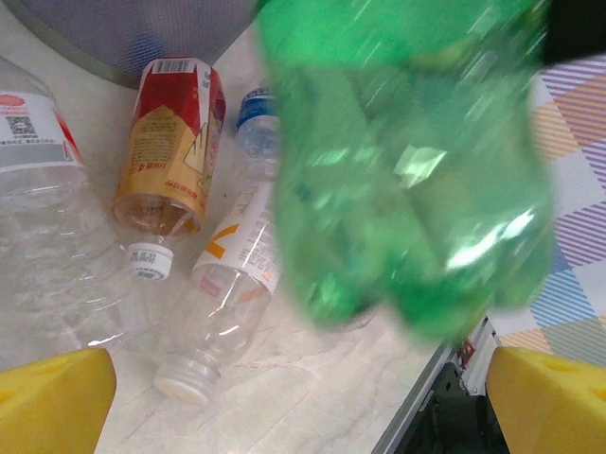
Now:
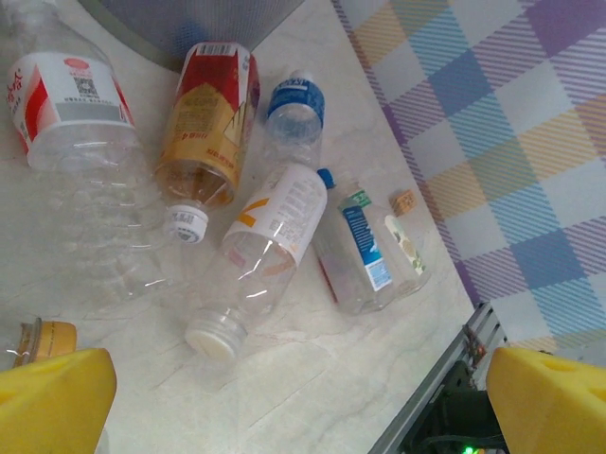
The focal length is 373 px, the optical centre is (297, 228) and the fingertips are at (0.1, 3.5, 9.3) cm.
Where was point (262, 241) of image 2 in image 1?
[232, 272]
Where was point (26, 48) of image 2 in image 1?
out of view
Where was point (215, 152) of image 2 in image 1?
[175, 183]
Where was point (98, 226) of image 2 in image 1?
[45, 277]
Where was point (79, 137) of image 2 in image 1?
[16, 185]
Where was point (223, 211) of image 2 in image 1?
[193, 238]
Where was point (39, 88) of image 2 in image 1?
out of view
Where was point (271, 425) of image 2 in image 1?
out of view
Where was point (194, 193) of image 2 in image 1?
[156, 227]
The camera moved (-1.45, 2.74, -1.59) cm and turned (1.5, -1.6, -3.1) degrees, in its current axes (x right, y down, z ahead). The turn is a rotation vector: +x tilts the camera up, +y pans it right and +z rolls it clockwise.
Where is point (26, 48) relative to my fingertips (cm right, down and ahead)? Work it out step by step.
Same point in image 1: out of view, so can't triangulate
Depth ~ 21.8 cm
Right of the camera ~ -16.1 cm
Down from the camera ~ -10.6 cm
From the fingertips = (right, down, depth) - fingertips = (-16.1, -10.6, 21.8) - (0.1, 3.5, 9.3) = (-16.2, -14.1, 12.5) cm
Would the fingertips close on that exact spot? no
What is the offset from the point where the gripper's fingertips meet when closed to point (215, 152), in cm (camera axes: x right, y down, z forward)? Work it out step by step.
Same point in image 1: (175, 183)
Lens distortion: small
Corrected for the turn = (175, 183) rotated by (-1.5, 1.6, 3.1) degrees = (189, 187)
Disparity in y = 187 - 152 = 35 px
Pixels from centre = 187 - 228 = -41 px
Depth = (focal length * move down - pixels from centre * move ahead) / disparity = (373 * 2.74 - (-41) * (-1.59)) / 35 = (1022.02 - 65.19) / 35 = 956.83 / 35 = 27.3 cm
Right of the camera = (x - centre x) * depth / focal length = (215 - 297) * 27.3 / 373 = -6.0 cm
Down from the camera = (y - centre y) * depth / focal length = (152 - 228) * 27.3 / 373 = -5.6 cm
From the fingertips = (right, down, depth) - fingertips = (-6.0, -5.6, 27.3) - (0.1, 3.5, 9.3) = (-6.1, -9.1, 18.0) cm
Would the fingertips close on that exact spot? no
